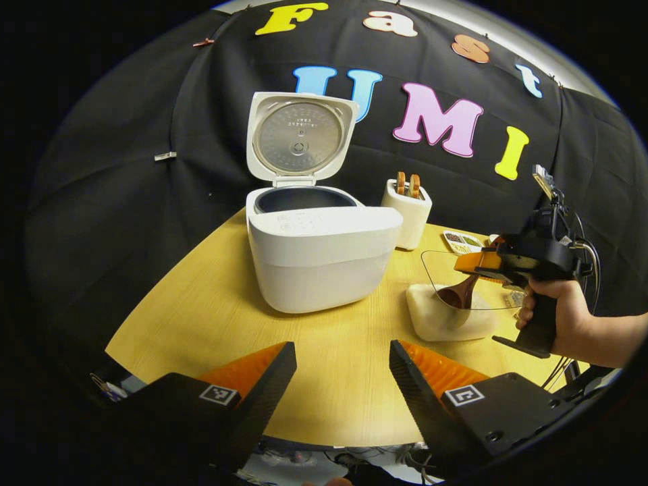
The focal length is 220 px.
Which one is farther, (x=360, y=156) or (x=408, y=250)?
(x=360, y=156)

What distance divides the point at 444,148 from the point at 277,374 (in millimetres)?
902

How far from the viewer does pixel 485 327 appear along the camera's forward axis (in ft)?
0.956

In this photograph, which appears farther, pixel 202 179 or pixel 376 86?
pixel 202 179

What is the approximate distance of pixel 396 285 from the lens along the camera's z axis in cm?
44.4

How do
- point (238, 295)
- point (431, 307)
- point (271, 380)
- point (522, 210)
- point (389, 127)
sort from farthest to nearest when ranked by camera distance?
point (522, 210), point (389, 127), point (238, 295), point (431, 307), point (271, 380)

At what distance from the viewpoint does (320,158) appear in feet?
1.604

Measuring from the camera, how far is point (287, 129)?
1.335 feet

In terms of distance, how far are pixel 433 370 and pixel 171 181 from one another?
1024 mm

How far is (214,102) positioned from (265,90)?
221 millimetres

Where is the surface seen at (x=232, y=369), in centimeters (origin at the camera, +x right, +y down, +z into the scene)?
(-5.6, 8.4, 9.8)

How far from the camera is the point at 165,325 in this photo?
0.910 ft

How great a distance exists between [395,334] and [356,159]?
0.669 m

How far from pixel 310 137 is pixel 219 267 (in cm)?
39.0

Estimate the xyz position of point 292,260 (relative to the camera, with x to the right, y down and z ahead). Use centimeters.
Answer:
(-4.0, 2.4, 26.7)

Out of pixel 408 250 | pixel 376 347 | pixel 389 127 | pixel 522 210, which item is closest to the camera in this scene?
pixel 376 347

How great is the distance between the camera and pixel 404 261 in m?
0.529

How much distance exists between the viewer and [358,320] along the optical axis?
0.353 m

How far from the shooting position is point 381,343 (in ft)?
1.009

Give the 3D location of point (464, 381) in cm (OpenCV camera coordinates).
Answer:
(7.0, 8.0, 6.9)

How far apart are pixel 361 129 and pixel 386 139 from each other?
3.97 inches

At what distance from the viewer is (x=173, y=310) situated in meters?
0.310

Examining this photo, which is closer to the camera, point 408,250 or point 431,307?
point 431,307
